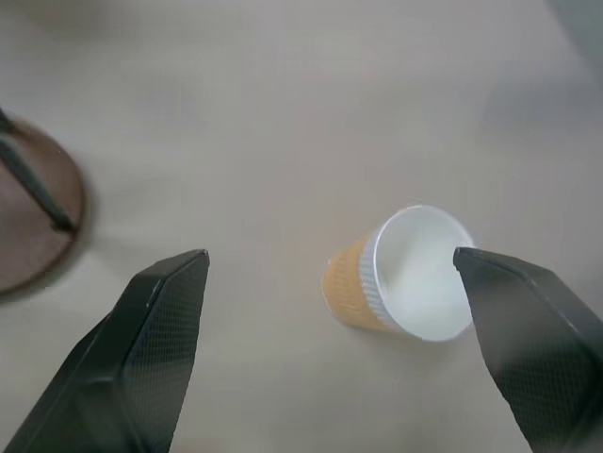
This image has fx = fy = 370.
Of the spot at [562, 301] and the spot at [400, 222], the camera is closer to the spot at [562, 301].
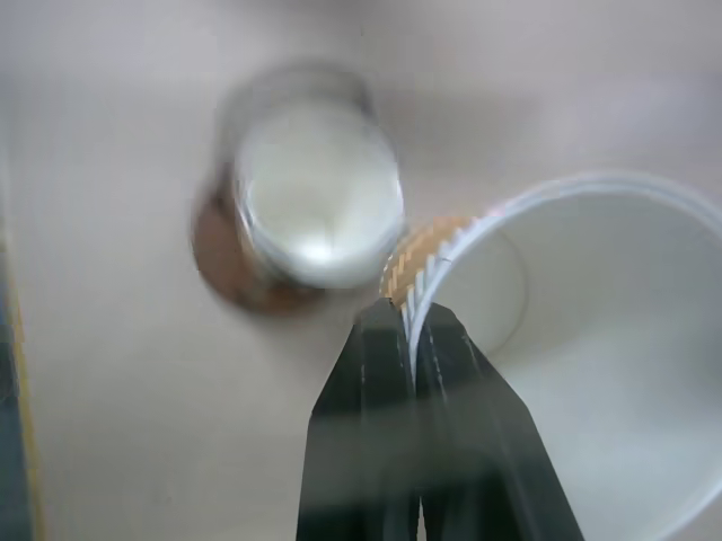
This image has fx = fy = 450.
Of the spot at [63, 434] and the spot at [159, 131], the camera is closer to the spot at [63, 434].
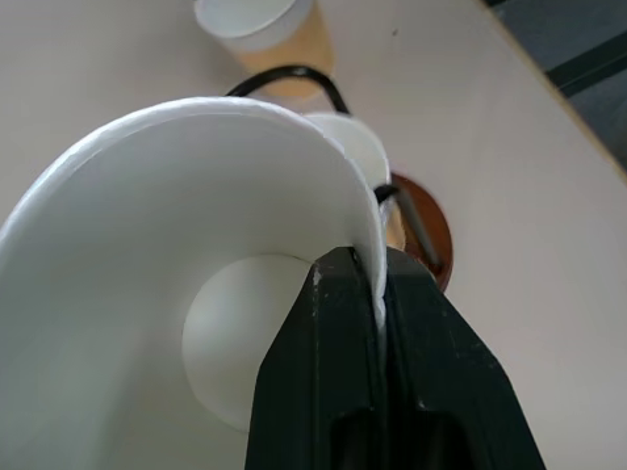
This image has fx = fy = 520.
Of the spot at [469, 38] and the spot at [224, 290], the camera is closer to the spot at [224, 290].
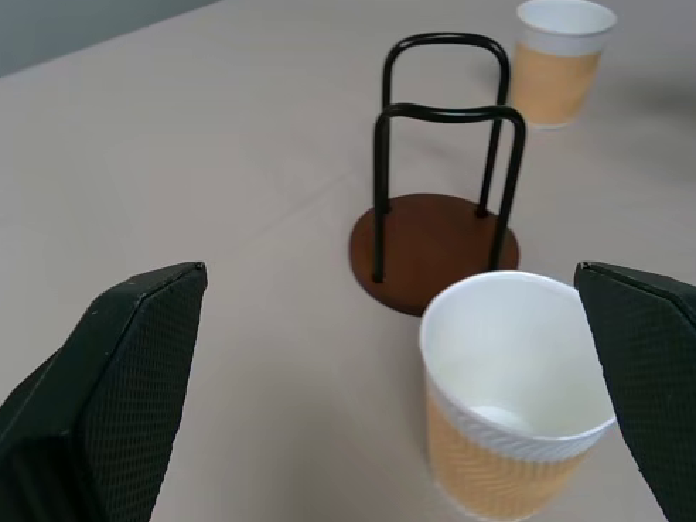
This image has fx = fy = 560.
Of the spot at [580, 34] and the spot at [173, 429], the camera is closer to the spot at [173, 429].
